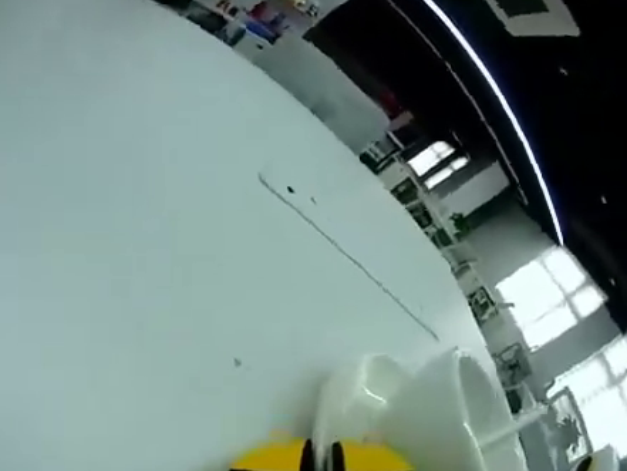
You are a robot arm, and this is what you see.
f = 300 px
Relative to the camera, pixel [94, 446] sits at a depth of 5 cm.
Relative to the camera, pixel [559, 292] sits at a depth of 367 cm.
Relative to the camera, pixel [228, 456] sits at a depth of 8 cm.
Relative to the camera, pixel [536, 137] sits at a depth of 307 cm.
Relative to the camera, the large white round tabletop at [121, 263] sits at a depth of 11 cm.
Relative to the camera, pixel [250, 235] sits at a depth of 19 cm.
